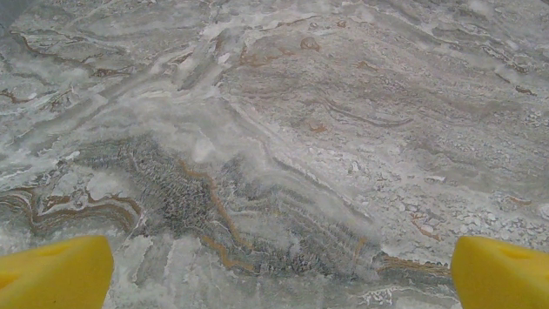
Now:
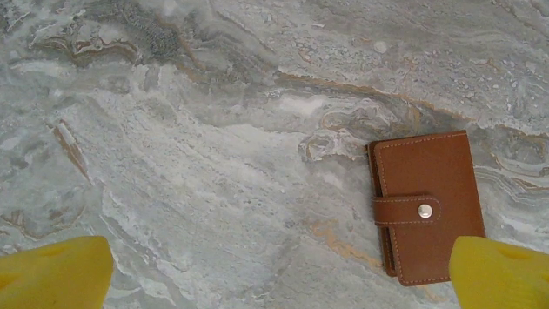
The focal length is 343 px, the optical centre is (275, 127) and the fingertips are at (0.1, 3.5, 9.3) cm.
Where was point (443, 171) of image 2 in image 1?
out of view
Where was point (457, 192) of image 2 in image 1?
out of view
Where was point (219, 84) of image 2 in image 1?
[276, 277]
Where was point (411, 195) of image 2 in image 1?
out of view
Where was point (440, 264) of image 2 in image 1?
out of view
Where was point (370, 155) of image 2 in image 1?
out of view
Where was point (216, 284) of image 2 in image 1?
out of view
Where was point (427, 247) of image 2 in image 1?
out of view
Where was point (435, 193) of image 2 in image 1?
out of view
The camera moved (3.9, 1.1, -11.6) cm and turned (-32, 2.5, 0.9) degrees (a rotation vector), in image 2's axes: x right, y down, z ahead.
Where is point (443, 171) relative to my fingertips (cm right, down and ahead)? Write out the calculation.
In image 1: out of view, so can't triangulate
Depth by eye ~ 24.8 cm
Right of the camera = (x - centre x) * depth / focal length = (443 - 275) * 24.8 / 343 = 12.1 cm
Down from the camera = (y - centre y) * depth / focal length = (171 - 127) * 24.8 / 343 = 3.2 cm
From the fingertips = (right, down, depth) - fingertips = (12.1, 3.2, 24.8) - (0.1, 3.5, 9.3) = (12.0, -0.3, 15.5) cm
Between the fingers? no
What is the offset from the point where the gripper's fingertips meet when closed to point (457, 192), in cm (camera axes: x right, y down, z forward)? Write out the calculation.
In image 1: out of view, so can't triangulate
Depth by eye ~ 24.7 cm
Right of the camera = (x - centre x) * depth / focal length = (457 - 275) * 24.7 / 343 = 13.1 cm
Down from the camera = (y - centre y) * depth / focal length = (192 - 127) * 24.7 / 343 = 4.7 cm
From the fingertips = (right, down, depth) - fingertips = (13.1, 4.7, 24.7) - (0.1, 3.5, 9.3) = (13.0, 1.2, 15.4) cm
Between the fingers? no
